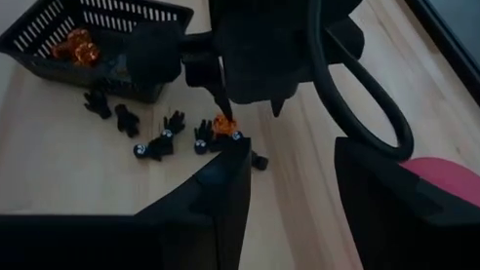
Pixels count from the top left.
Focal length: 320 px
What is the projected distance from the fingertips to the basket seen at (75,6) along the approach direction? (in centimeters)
26.8
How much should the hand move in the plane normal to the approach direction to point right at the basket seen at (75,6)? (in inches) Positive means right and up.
(-8.7, 1.1)
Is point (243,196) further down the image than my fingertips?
yes
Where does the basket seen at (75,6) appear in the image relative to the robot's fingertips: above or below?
above
